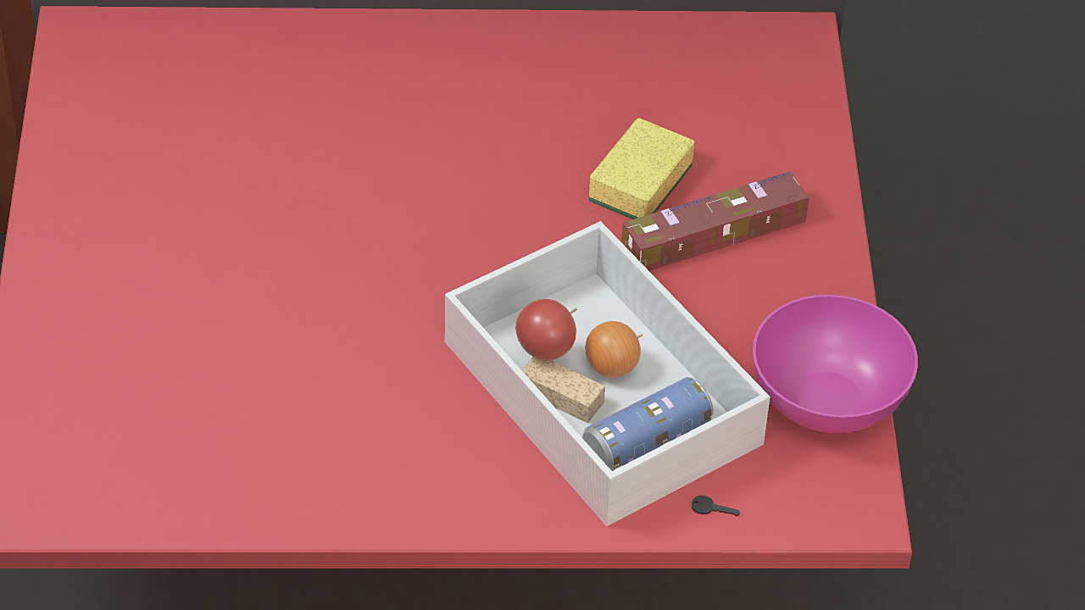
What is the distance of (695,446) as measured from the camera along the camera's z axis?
113.26 inches

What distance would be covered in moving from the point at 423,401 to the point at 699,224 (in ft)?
1.236

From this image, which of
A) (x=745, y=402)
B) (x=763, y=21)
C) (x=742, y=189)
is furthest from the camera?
(x=763, y=21)

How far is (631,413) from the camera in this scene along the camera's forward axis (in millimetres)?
2905

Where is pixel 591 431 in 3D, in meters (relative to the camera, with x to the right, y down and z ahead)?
(0.050, 0.129, 2.892)

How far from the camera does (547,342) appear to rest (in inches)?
115.92

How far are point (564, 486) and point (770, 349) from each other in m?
0.274

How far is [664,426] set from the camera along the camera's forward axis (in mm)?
2908

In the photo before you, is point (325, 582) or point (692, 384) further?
point (325, 582)

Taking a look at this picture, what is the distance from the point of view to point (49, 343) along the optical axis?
3.021 metres

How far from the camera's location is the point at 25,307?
305.6cm

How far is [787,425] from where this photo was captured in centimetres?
297.4

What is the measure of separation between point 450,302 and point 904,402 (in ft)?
3.475

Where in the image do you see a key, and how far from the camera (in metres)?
(709,507), 2.891 metres

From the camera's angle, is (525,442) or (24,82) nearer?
(525,442)

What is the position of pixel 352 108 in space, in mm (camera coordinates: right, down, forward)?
(-220, -227, 3285)

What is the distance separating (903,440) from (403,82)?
0.921 metres

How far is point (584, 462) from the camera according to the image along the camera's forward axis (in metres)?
2.856
